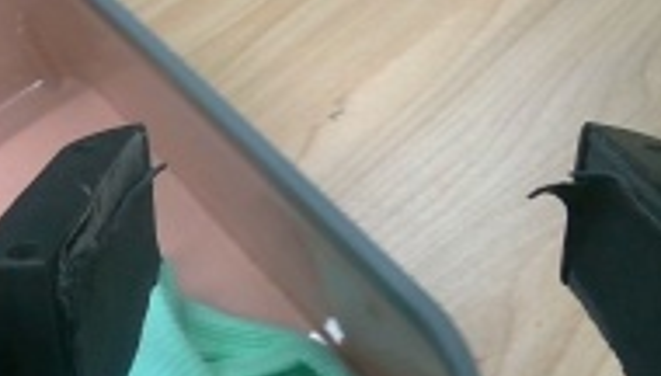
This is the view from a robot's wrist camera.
Estimate the camera's range to the point at (478, 200). In meters, please.
Answer: 0.268 meters
Estimate the camera's range to the point at (266, 342). In meters, please.
Answer: 0.240 meters
Estimate the camera's range to the point at (415, 322). In meters, please.
Answer: 0.155 meters
Estimate the camera's range to the point at (193, 165). In meters, please.
Answer: 0.251 meters
Estimate the camera's range to the point at (189, 290). In meters, please.
Answer: 0.264 meters
Estimate the camera's range to the point at (572, 346). In meters, please.
Answer: 0.235 meters
